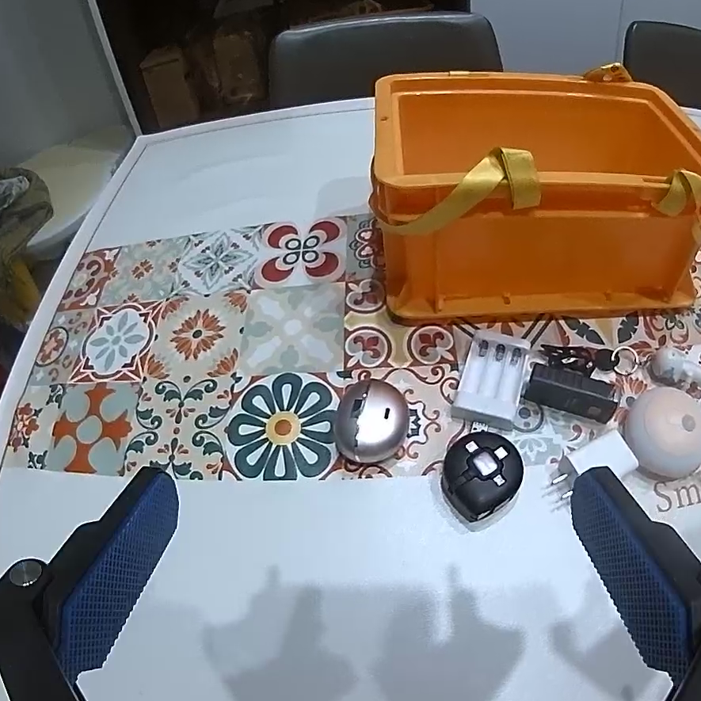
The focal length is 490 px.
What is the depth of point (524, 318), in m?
0.41
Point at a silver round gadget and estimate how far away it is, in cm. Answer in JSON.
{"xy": [373, 419], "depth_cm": 33.4}
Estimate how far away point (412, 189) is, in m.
0.30
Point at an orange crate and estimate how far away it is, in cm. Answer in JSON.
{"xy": [598, 248], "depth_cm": 35.5}
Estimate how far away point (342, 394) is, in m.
0.38
